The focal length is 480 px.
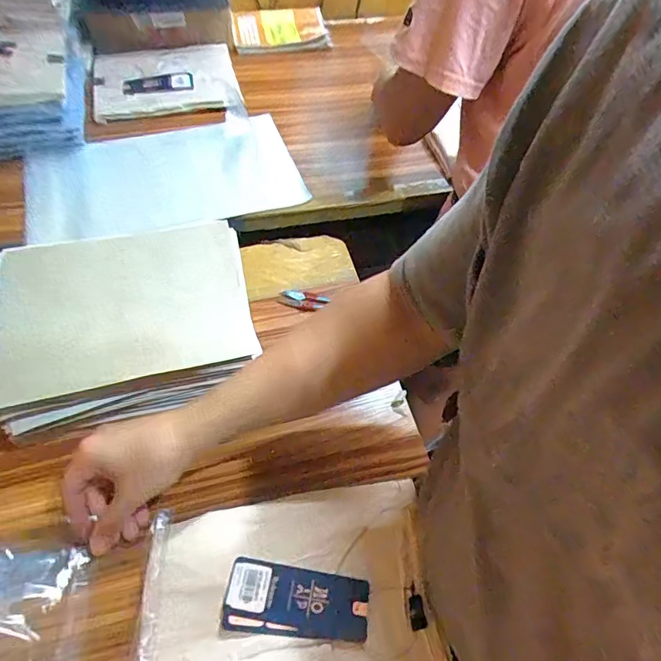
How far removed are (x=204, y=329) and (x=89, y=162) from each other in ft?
1.364

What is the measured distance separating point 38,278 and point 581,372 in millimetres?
522

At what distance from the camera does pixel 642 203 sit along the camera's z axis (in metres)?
0.189

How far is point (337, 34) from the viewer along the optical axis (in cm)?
103.8

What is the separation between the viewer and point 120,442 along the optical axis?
412 mm

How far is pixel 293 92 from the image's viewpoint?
90.8 centimetres

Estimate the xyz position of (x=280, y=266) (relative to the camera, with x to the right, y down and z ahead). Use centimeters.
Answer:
(-7.0, -9.0, 66.6)

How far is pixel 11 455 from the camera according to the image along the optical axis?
1.612ft

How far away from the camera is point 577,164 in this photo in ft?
0.726

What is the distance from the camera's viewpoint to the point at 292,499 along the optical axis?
45.4 centimetres

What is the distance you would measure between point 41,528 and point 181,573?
0.148 meters

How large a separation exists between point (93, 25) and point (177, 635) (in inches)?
35.84

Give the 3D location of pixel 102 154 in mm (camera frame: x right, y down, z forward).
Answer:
(-360, -277, 750)

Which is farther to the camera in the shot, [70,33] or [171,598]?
[70,33]

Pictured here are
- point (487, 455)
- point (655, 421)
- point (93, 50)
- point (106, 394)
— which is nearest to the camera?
point (655, 421)

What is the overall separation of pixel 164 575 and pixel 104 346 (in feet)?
0.749

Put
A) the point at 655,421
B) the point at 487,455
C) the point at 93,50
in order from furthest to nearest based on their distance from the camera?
the point at 93,50 > the point at 487,455 > the point at 655,421

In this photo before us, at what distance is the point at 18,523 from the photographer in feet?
1.486

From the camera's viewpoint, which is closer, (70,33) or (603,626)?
(603,626)

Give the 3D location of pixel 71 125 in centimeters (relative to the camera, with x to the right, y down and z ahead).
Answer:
(-37.7, -29.8, 69.2)

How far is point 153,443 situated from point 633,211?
0.383 meters

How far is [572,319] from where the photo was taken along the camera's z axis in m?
0.218
